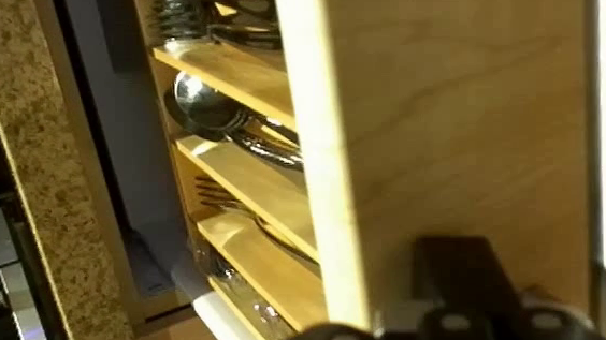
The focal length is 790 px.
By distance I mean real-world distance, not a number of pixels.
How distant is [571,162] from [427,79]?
4.3 cm

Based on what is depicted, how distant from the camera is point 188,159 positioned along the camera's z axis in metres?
0.514

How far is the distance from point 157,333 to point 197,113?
0.194 metres

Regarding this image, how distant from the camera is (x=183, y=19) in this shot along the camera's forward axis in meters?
0.455

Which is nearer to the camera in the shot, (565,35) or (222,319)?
(565,35)

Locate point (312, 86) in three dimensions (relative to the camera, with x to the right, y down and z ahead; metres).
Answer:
(0.002, -0.015, 0.146)

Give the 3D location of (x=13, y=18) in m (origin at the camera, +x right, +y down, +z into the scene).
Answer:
(-0.162, -0.085, 0.451)

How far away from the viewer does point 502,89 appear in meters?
0.158

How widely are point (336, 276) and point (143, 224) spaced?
17.84 inches

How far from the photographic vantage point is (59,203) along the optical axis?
483 millimetres

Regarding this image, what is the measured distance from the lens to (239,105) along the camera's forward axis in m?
0.432

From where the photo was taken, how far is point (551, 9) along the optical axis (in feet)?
0.517

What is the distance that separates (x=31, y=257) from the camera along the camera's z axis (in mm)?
973

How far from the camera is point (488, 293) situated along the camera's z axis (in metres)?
0.139

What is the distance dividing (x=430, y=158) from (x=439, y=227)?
15mm

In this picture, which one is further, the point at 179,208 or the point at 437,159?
the point at 179,208

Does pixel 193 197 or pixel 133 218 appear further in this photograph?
pixel 133 218

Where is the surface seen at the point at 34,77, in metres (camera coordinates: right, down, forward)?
(-0.155, -0.053, 0.462)

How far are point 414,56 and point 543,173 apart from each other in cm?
4.2

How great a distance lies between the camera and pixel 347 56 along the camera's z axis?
5.58 inches

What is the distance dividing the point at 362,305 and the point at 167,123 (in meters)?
0.362

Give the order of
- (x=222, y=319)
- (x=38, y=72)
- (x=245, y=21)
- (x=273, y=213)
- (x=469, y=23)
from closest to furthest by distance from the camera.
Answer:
(x=469, y=23)
(x=273, y=213)
(x=245, y=21)
(x=38, y=72)
(x=222, y=319)

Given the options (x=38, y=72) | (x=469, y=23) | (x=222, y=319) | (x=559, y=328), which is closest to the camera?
(x=559, y=328)
